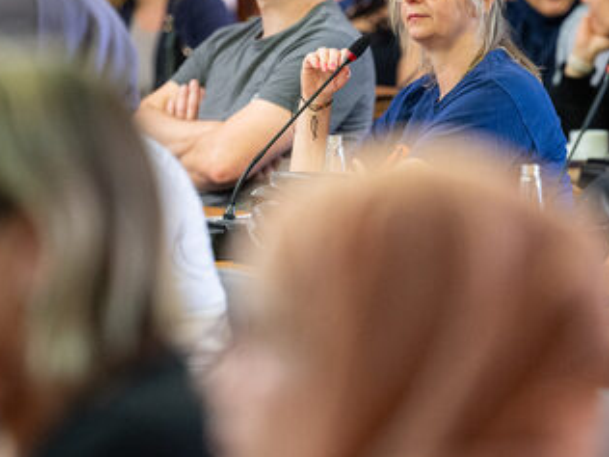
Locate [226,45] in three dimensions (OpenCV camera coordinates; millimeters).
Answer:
(-243, -572, 9623)

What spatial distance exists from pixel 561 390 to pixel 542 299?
0.06 meters

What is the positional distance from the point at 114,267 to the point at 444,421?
32.2 inches

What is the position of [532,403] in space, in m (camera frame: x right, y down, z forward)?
(0.13, 0.10, 1.71)

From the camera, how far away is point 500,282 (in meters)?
1.67

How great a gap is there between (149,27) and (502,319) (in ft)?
39.4

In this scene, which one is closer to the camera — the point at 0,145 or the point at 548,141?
the point at 0,145

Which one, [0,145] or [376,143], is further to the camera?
[376,143]

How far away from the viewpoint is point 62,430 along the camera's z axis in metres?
2.51

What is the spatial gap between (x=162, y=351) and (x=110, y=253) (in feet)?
0.64

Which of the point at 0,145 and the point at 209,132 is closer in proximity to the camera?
the point at 0,145

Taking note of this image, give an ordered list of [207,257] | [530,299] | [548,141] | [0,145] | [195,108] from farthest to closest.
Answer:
[195,108]
[548,141]
[207,257]
[0,145]
[530,299]

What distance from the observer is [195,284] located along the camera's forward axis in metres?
5.03

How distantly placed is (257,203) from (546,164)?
73 cm

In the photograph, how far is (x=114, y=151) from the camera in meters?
2.48

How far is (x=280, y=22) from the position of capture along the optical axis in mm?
9316

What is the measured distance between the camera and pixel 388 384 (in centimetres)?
169

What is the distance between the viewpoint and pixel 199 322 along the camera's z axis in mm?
5024

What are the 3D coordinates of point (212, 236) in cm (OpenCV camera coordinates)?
(-22, 2, 725)

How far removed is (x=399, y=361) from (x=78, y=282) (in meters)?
0.79

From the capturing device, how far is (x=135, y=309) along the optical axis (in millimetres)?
2502

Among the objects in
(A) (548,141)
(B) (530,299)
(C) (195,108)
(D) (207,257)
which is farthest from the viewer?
(C) (195,108)

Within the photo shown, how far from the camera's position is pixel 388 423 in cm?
171
